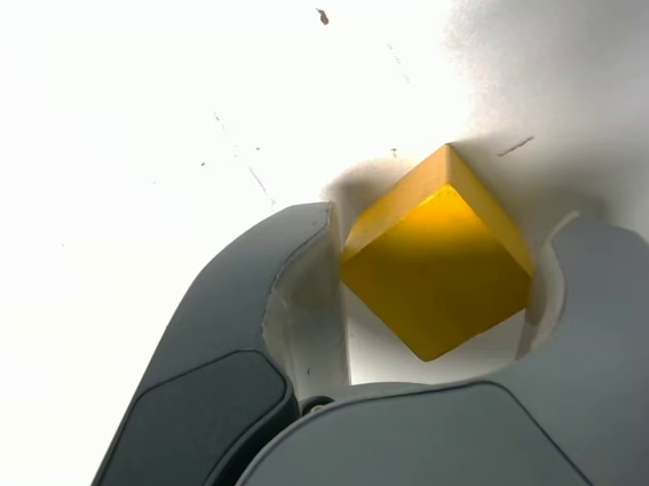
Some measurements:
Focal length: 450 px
Q1. The cube at <437, 255> vs the point at <55, 140>: is the first one farther from the camera?
A1. No.

Q2. How far from the camera would you say the point at <493, 45> is? Tell me briefly.
A2. From where the picture was taken, the point at <493, 45> is about 123 millimeters away.

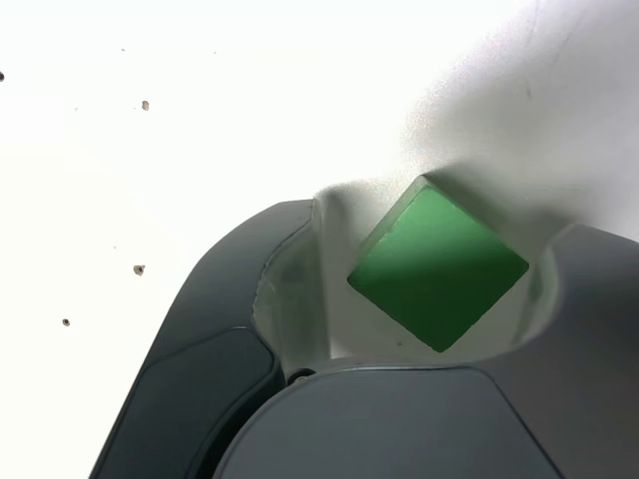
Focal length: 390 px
Q3. The green cube at <438, 263> vs the point at <125, 122>: is the first one farther from the camera?
A3. No.

Q4. How far from the camera would you say the point at <261, 60> is? Tell me briefly.
A4. From where the picture was taken, the point at <261, 60> is about 154 millimeters away.

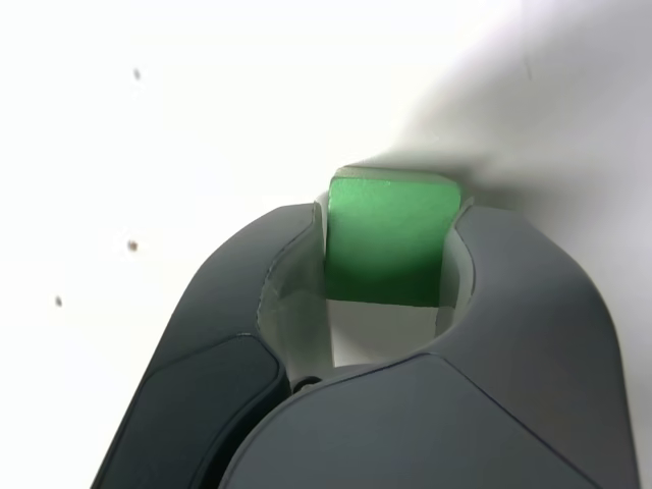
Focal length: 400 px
Q5. The point at <362, 334> vs the small matte green cube at <389, 239>: is the first one farther from the camera?
A5. Yes.

Q6. How far from the camera would you say the point at <124, 333> is? Tell me briefly.
A6. From where the picture was taken, the point at <124, 333> is about 202 millimeters away.

